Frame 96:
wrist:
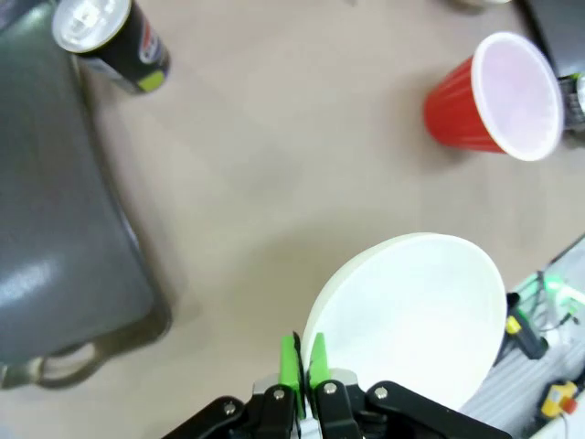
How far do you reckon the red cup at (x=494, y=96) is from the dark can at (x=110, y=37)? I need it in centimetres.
Somewhere around 26.3 centimeters.
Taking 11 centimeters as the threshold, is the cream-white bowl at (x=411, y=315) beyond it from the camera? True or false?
true
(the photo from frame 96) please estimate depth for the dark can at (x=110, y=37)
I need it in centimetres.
Maybe 14.3 centimeters.
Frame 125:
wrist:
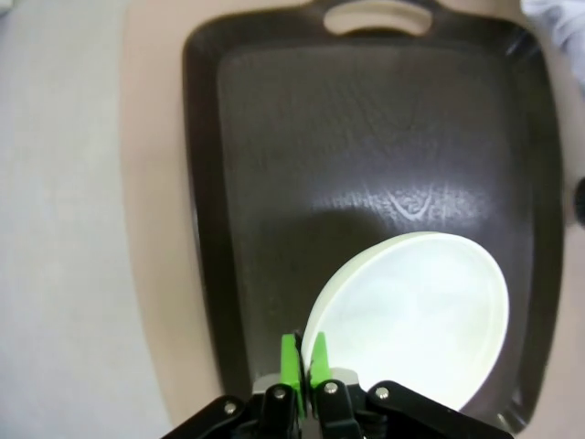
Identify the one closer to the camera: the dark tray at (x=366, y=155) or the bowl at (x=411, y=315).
The bowl is in front.
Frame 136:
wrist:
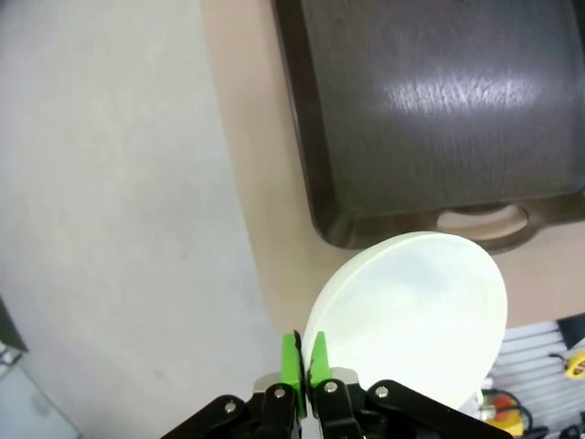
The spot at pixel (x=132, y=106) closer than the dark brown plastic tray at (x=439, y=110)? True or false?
false
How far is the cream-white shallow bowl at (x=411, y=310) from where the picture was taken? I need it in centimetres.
I'd say 17.0 centimeters.
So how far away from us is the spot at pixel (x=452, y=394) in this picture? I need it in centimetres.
Close to 16.1 centimeters.
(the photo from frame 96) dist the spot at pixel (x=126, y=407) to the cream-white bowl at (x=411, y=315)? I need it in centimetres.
Approximately 30.6 centimeters.
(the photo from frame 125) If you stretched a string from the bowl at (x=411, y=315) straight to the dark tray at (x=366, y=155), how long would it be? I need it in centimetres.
About 12.1 centimeters, straight-line.
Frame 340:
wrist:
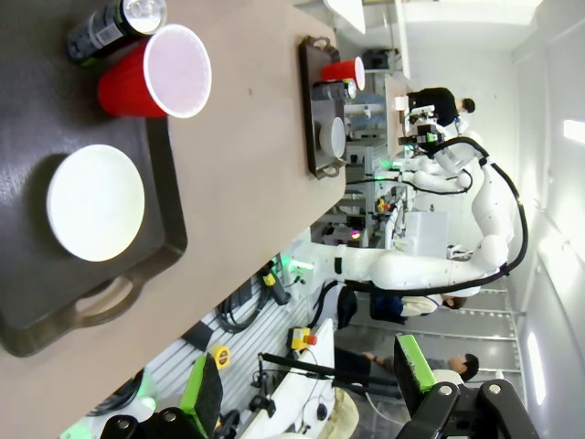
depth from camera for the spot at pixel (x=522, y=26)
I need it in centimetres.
337.9 centimeters from the camera.
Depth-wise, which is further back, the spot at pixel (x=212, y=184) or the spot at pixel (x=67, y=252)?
The spot at pixel (x=212, y=184), it's more distant.
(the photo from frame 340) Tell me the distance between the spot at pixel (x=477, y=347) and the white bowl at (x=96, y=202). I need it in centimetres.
About 481.8 centimeters.
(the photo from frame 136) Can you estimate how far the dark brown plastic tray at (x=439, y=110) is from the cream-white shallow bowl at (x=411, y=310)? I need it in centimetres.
About 15.9 centimeters apart.
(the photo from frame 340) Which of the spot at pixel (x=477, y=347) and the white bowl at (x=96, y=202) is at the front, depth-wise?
the white bowl at (x=96, y=202)
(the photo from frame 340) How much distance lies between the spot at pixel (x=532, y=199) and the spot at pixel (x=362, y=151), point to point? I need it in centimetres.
Roughly 331.3 centimeters in a straight line.
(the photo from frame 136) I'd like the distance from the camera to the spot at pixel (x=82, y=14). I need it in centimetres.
About 63.0 centimeters.
